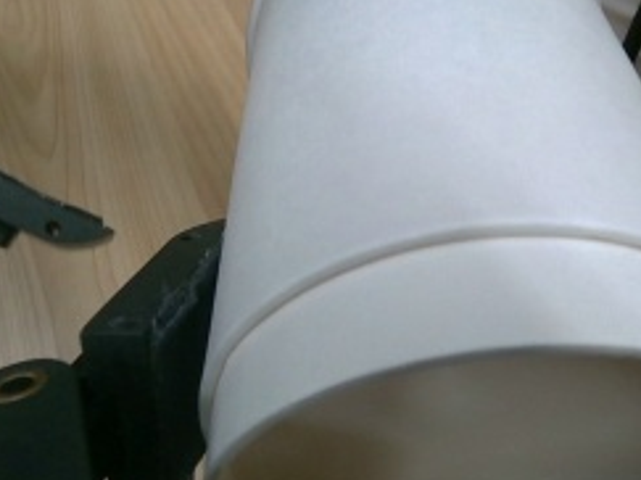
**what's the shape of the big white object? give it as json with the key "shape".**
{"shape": "cylindrical"}

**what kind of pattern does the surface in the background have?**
it has a light brown wood grain pattern.

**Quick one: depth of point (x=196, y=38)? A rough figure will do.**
29 cm

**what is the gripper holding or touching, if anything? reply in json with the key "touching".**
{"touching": "white paper cup"}

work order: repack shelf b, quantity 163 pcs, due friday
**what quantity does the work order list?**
the work order lists 163 pcs.

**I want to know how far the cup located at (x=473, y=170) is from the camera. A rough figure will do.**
6 cm

